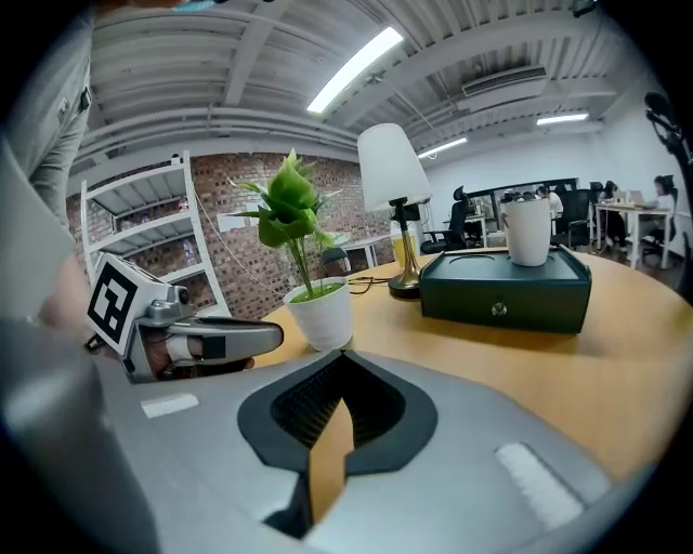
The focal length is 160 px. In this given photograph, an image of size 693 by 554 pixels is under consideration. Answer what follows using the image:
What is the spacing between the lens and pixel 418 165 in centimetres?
28.4

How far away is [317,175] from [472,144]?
4.004 metres

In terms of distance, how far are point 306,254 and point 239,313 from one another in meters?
1.192

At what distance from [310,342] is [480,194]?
5364mm

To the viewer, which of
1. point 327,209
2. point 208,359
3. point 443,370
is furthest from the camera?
point 327,209

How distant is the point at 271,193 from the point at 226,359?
18.5cm

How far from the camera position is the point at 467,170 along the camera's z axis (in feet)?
10.852

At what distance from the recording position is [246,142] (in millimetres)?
1681

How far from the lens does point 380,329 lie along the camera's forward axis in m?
0.270

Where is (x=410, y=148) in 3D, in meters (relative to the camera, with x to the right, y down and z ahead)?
(0.144, -0.257, 0.282)

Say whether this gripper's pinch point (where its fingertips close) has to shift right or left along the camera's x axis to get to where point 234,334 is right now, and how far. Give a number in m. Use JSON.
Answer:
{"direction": "left", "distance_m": 0.086}

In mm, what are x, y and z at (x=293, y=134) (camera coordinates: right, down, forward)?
(-672, -1922, 1860)

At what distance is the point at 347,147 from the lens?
101.41 inches

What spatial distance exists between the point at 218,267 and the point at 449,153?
18.038 feet

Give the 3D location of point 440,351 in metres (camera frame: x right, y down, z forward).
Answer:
(0.125, 0.102, 0.180)

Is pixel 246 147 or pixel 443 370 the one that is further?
pixel 246 147

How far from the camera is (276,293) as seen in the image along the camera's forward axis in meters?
2.068

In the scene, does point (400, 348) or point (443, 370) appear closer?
point (443, 370)

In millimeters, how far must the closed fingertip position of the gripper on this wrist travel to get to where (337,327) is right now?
137

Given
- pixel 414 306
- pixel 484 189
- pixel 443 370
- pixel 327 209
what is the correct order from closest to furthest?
1. pixel 443 370
2. pixel 414 306
3. pixel 327 209
4. pixel 484 189

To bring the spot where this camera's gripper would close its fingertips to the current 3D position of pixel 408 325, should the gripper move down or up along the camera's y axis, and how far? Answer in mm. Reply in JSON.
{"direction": "down", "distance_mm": 36}

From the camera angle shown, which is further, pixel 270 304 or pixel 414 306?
pixel 270 304

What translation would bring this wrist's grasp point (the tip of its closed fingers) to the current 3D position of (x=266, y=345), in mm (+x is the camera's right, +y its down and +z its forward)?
(-64, 17, 33)

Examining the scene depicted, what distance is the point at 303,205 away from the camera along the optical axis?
0.201m

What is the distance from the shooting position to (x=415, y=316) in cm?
27.4

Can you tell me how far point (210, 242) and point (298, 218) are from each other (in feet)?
6.411

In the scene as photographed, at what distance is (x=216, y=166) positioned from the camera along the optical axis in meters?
1.481
